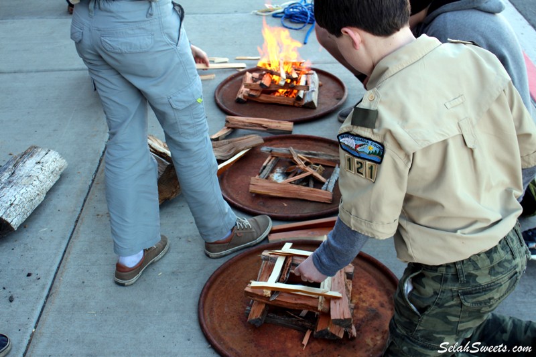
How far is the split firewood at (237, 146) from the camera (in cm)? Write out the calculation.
Edges: (212, 150), (263, 141)
Physical size ≈ 39.4 cm
Size in the image = √((263 - 212)² + (150 - 141)²) = 52 px
Focal length ≈ 490 px
Distance = focal length × physical size / size in the image = 490 × 39.4 / 52 = 371.3 cm
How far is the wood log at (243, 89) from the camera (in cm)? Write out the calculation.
Edges: (251, 73), (239, 103)
Physical size ≈ 29.7 cm
Size in the image = √((251 - 239)² + (103 - 73)²) = 32 px
Distance = focal length × physical size / size in the image = 490 × 29.7 / 32 = 454.8 cm
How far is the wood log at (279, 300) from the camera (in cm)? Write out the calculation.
Edges: (244, 292), (318, 305)
Physical size ≈ 36.7 cm
Size in the image = √((318 - 244)² + (305 - 292)²) = 75 px
Distance = focal length × physical size / size in the image = 490 × 36.7 / 75 = 239.8 cm
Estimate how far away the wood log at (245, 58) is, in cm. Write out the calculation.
Edges: (234, 58), (260, 58)
Physical size ≈ 27.4 cm
Size in the image = 260 - 234 = 26 px
Distance = focal length × physical size / size in the image = 490 × 27.4 / 26 = 516.4 cm
